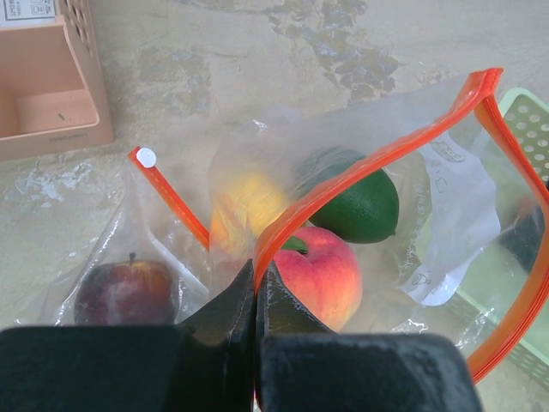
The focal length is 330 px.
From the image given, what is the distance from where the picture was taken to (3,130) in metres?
0.286

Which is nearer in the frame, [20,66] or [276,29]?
[20,66]

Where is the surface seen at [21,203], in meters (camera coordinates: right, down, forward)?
(-0.239, -0.005, 0.305)

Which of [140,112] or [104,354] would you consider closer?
[104,354]

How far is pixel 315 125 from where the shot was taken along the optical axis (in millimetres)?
363

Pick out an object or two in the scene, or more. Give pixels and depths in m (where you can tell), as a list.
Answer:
- dark apple [127,292]: 0.235 m
- orange-red zipper [388,149]
- yellow fruit [244,202]
- white slider [147,158]: 0.259 m

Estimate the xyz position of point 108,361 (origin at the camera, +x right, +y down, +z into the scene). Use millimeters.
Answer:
(-16, 14, 31)

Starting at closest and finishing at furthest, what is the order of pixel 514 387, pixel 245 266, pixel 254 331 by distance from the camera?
pixel 254 331 < pixel 245 266 < pixel 514 387

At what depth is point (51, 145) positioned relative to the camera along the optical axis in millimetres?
303

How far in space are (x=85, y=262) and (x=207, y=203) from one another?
12.1cm

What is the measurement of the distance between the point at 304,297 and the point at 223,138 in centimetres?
21.1

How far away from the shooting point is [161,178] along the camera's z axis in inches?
10.59

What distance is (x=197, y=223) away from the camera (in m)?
0.287

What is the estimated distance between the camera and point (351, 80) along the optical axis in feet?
1.267

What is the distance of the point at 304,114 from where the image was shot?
368 mm

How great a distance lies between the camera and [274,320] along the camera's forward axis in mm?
81

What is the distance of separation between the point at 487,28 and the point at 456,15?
0.151 ft

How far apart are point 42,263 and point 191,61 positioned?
0.248 m
